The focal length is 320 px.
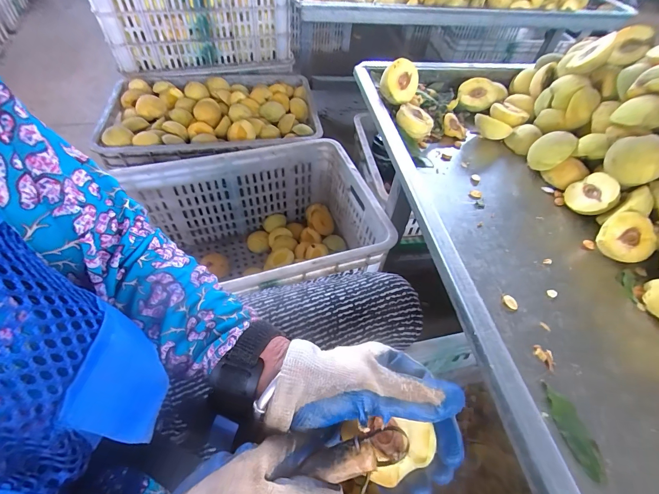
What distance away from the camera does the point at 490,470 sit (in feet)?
1.915

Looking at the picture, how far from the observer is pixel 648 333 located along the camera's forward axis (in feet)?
1.226

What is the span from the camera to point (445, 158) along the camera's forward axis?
55.4 cm

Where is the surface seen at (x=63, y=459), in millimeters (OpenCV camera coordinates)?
(-133, 107, 162)

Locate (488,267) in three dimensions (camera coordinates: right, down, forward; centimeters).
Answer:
(20.0, 2.5, 40.8)

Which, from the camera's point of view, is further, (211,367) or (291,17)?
(291,17)

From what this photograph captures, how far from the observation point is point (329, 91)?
1367 mm

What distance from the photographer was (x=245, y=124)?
782 millimetres

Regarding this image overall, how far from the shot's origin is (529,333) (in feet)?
1.158

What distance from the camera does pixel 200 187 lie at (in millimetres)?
752

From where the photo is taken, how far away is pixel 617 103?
1.649 ft

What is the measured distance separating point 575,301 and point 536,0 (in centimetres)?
124.3

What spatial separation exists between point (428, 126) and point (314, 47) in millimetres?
1478

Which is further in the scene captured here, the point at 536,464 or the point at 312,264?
the point at 312,264

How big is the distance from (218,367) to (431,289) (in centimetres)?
63.1

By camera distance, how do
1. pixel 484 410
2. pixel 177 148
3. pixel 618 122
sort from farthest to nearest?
pixel 177 148 → pixel 484 410 → pixel 618 122

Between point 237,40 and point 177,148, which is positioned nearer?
point 177,148

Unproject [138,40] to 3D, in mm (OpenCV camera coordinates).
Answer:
(-516, -561, 879)

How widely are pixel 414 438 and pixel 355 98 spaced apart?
136.4cm

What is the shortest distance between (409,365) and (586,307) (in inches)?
10.92

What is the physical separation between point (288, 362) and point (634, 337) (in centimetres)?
40.0

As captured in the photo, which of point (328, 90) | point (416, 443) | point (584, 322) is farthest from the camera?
point (328, 90)

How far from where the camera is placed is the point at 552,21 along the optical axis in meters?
1.177
